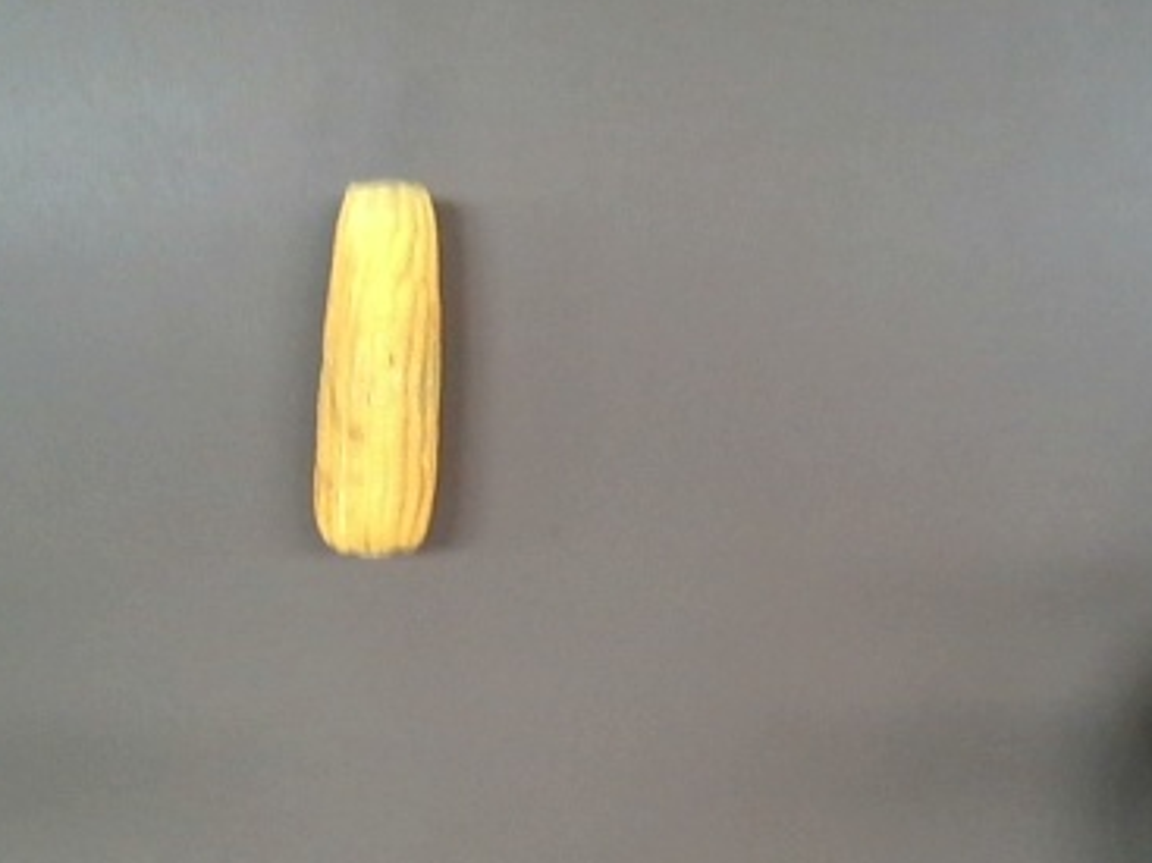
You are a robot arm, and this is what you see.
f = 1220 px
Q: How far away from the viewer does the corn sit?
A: 492 millimeters
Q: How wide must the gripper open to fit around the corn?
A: 46 millimeters
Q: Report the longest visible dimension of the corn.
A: 154 millimeters
